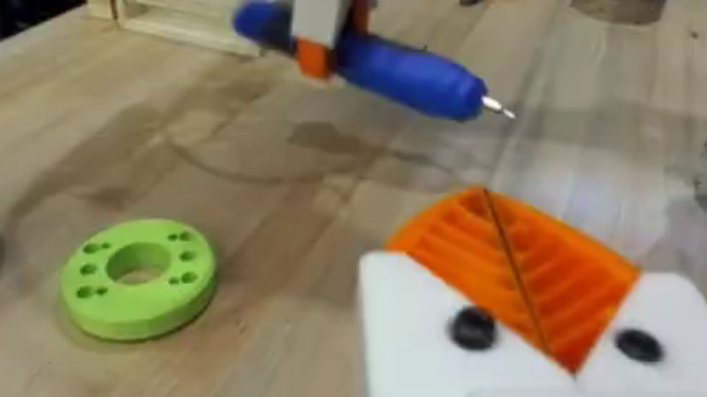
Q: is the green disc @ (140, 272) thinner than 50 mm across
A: no
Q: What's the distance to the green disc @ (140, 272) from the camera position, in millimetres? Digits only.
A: 401
